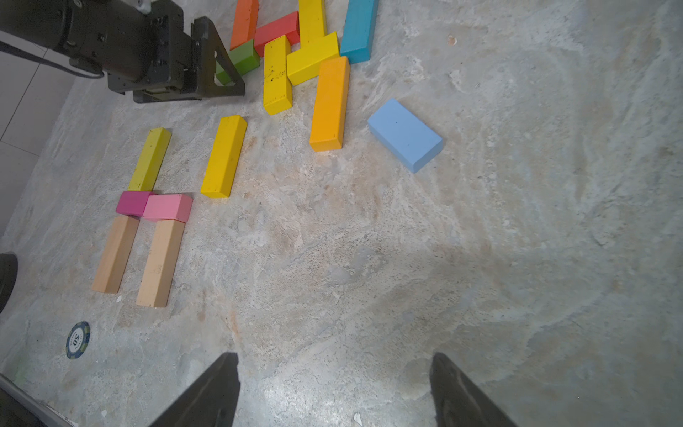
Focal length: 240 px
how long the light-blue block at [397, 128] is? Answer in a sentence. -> At its longest, the light-blue block at [397, 128] measures roughly 0.062 m.
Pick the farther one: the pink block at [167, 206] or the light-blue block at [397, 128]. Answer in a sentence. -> Between the pink block at [167, 206] and the light-blue block at [397, 128], the greater distance from the camera belongs to the pink block.
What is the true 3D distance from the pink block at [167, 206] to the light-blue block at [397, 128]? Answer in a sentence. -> The distance of the pink block at [167, 206] from the light-blue block at [397, 128] is about 0.268 m.
